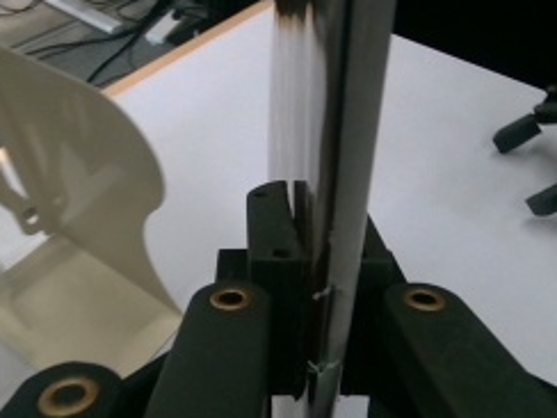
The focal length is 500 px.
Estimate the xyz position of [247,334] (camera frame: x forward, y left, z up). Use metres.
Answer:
(0.067, 0.004, -0.017)

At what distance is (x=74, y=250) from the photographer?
375 millimetres

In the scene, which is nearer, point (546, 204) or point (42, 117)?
point (42, 117)

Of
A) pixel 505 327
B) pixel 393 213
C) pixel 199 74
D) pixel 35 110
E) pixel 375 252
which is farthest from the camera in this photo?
pixel 199 74

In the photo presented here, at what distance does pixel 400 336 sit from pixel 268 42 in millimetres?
578

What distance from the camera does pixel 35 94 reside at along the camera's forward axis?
27.3 cm

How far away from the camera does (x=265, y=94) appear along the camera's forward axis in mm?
531

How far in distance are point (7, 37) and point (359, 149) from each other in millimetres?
2115

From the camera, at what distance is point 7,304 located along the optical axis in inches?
13.37

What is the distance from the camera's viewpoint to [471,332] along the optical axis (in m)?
0.07

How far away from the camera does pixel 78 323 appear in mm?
334

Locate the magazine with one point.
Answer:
[329, 129]

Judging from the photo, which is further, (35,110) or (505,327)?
(505,327)

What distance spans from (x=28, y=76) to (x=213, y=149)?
8.46 inches

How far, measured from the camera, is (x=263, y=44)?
600mm

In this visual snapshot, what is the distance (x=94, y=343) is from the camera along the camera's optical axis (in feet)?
1.06

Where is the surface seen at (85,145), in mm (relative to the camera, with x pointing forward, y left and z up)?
(273, 107, 35)

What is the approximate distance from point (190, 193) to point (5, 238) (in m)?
0.15
